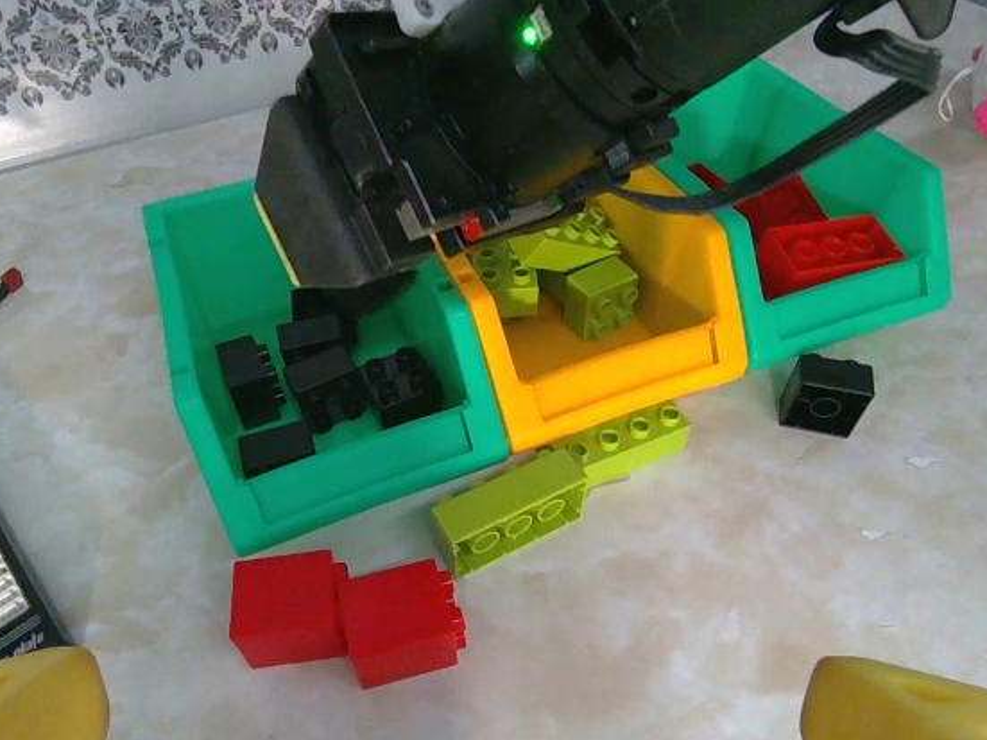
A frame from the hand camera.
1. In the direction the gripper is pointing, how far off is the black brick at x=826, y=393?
About 22.8 cm.
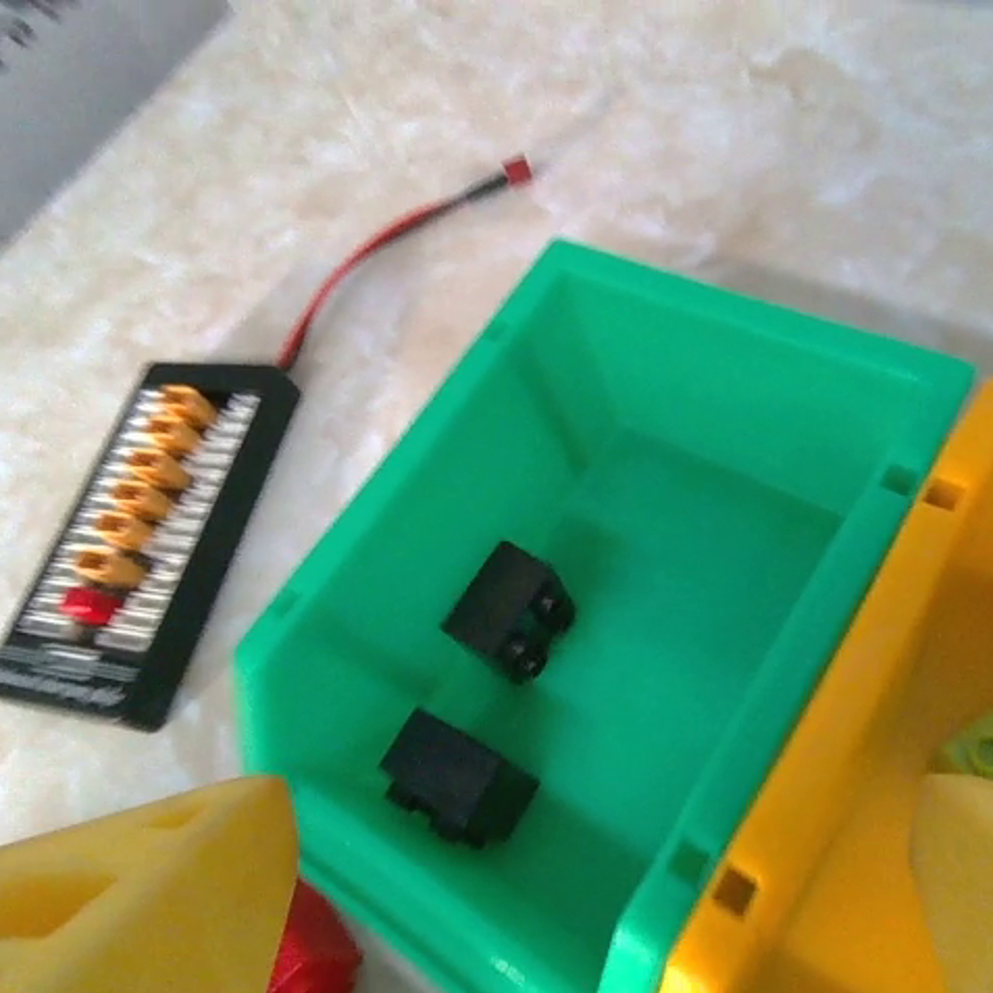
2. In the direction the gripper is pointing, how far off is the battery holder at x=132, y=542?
About 19.2 cm.
